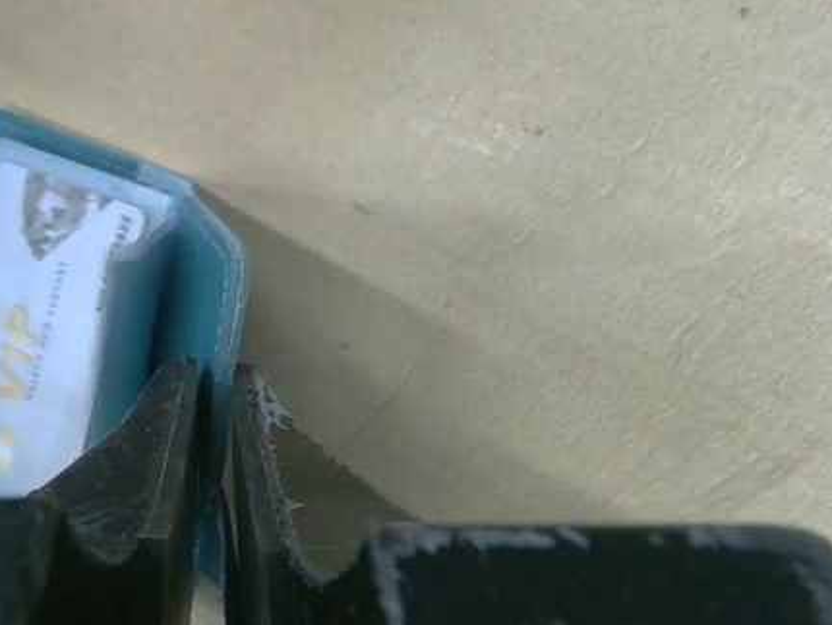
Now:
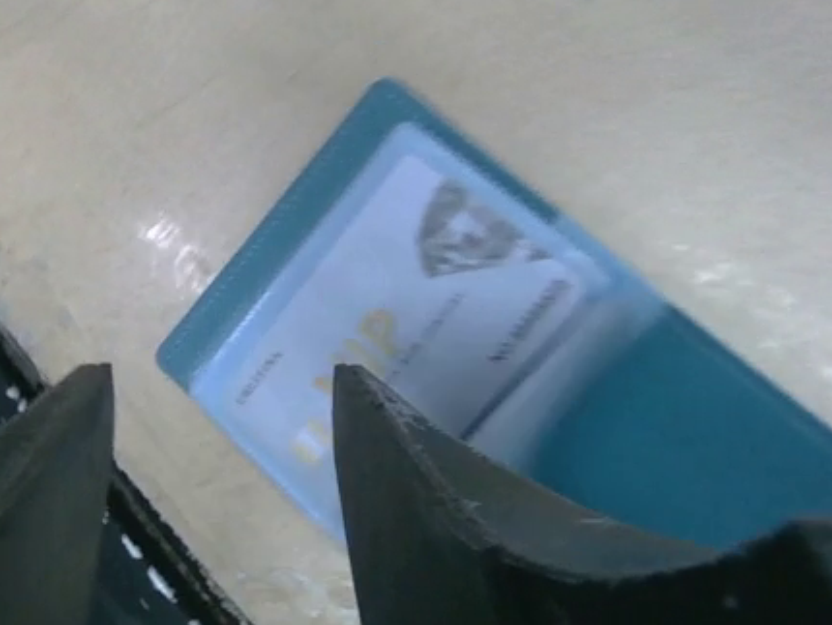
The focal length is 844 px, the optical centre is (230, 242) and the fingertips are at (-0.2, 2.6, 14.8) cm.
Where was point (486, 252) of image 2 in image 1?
[70, 218]
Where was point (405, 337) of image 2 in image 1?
[37, 321]
